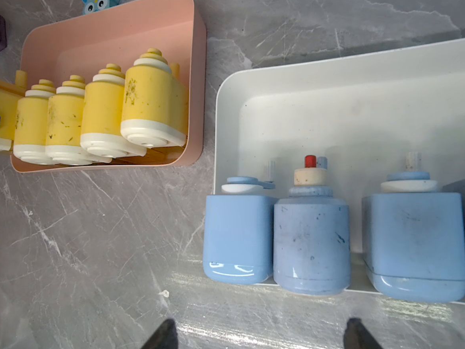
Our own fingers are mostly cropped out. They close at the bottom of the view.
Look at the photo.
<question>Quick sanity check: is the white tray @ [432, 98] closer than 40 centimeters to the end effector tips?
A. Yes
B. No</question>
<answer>A</answer>
